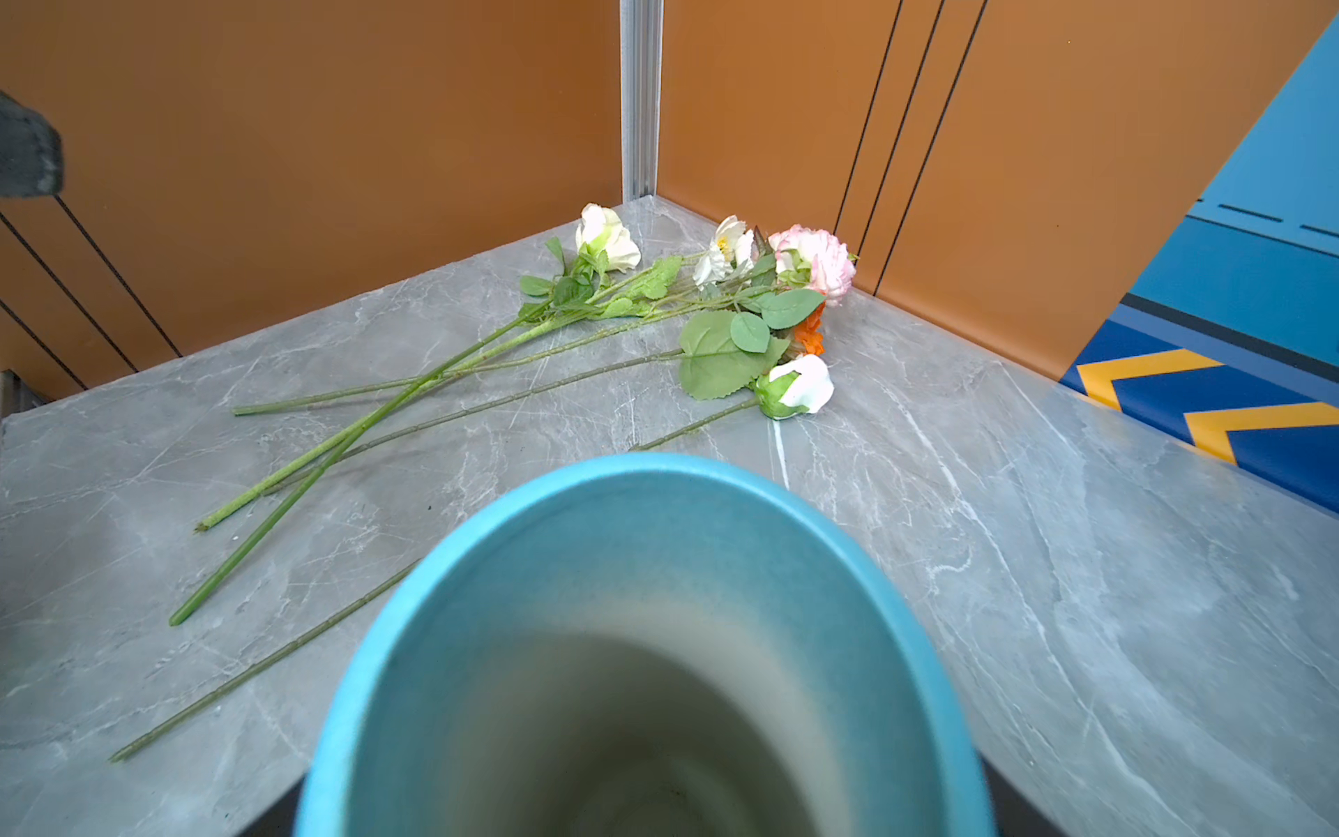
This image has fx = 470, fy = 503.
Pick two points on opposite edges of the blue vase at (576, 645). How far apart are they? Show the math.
True span ~ 7.0 cm
Edge pixels: (362, 645), (930, 645)
Span in the image = 930 - 362 = 568 px
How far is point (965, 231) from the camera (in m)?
0.483
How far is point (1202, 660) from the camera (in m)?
0.272
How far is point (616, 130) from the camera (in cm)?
71.0
